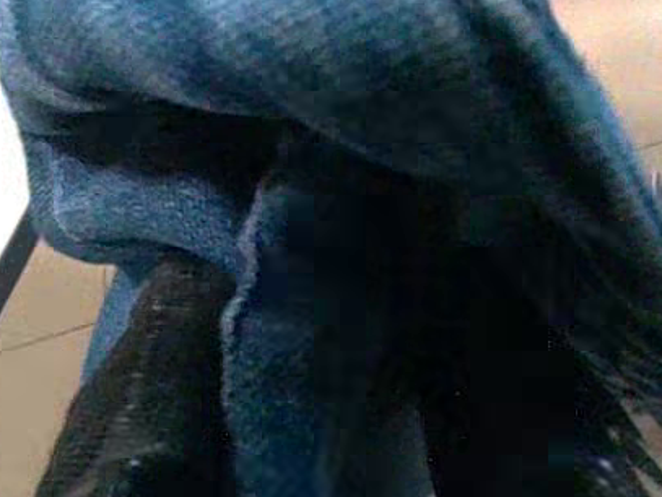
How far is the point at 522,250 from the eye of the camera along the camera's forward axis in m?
0.071

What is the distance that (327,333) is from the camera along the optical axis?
0.064 metres

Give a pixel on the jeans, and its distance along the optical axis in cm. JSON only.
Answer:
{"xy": [278, 158], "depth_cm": 7.1}

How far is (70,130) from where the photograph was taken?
0.257ft

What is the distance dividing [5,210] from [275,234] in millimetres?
285

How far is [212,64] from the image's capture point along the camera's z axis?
5.5 cm

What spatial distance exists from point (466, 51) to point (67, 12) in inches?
1.40

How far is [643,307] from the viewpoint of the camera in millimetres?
64

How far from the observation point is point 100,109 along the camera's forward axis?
7.2 centimetres

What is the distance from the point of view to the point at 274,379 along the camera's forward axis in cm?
6.1

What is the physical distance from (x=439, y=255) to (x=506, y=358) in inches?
0.55

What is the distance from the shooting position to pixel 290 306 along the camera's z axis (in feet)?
0.209

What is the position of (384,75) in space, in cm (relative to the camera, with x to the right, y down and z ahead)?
(0.4, -1.4, 5.4)

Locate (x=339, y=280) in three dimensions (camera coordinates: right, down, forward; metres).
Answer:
(0.001, 0.003, 0.066)

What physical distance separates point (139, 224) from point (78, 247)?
0.049 ft

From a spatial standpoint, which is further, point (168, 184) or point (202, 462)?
point (168, 184)
